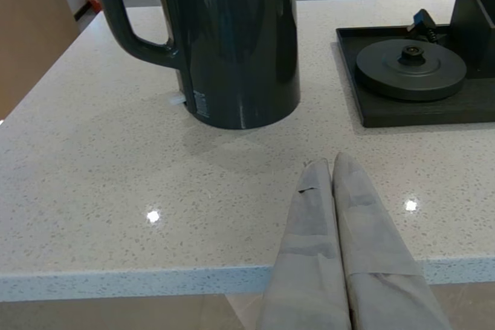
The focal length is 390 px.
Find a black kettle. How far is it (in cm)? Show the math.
Position in the image: (228, 49)
Edge pixels: (124, 49), (297, 49)
Size in the image = 297 − 124 = 173 px
True size ≈ 17.7 cm
Depth = focal length × true size ÷ size in the image = 390 × 17.7 ÷ 173 = 39.9 cm
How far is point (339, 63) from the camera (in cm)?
56.5
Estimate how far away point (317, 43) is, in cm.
61.1
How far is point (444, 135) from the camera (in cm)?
43.5
